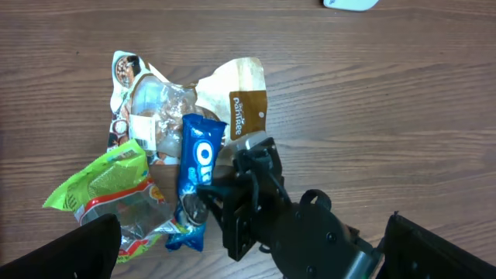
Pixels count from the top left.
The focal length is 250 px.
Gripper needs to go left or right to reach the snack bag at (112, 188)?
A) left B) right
A
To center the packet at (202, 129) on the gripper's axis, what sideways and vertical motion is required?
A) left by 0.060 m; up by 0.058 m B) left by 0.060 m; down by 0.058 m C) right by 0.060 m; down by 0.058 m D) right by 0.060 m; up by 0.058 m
B
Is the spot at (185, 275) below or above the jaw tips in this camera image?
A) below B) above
A
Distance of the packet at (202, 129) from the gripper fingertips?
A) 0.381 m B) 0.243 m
B
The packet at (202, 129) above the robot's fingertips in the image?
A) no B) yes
B
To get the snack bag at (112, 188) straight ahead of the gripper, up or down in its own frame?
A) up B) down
B
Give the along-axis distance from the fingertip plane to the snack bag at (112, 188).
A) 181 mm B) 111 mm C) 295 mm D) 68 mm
A
